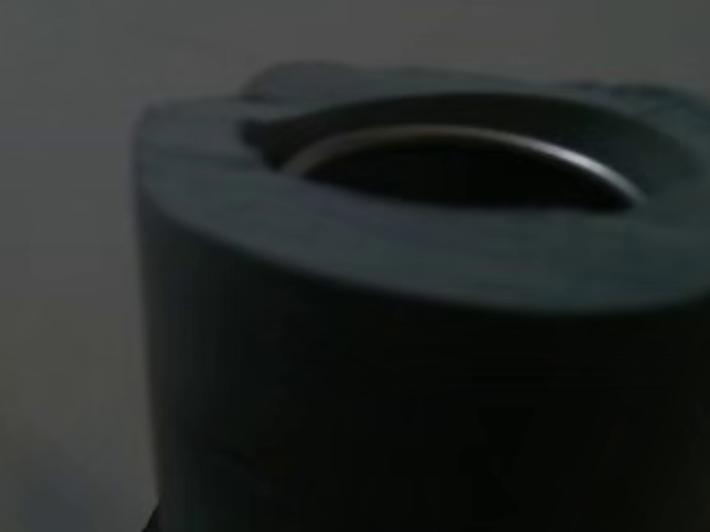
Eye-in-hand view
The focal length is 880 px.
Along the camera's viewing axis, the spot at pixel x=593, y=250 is 3 in out.
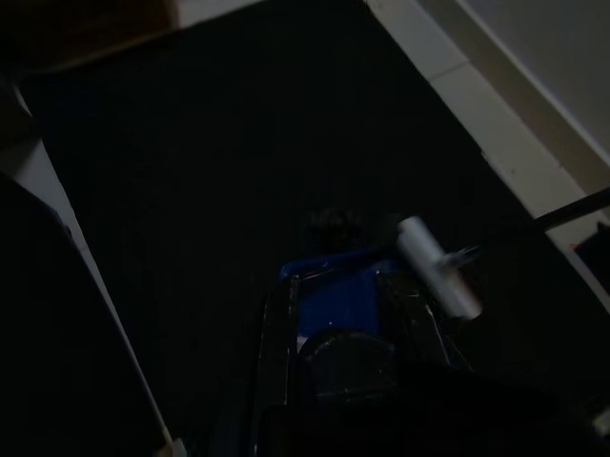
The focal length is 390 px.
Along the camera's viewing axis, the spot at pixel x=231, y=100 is 37 in out.
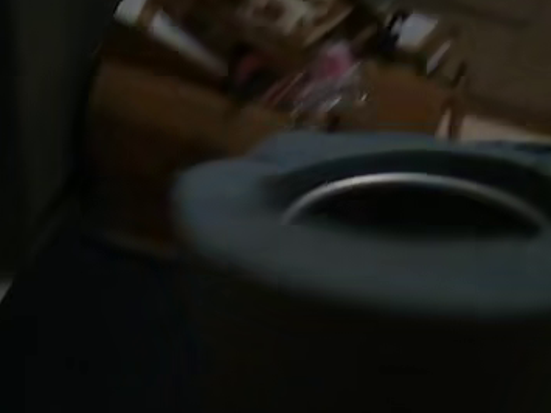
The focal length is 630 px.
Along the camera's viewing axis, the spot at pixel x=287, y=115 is 42 in out.
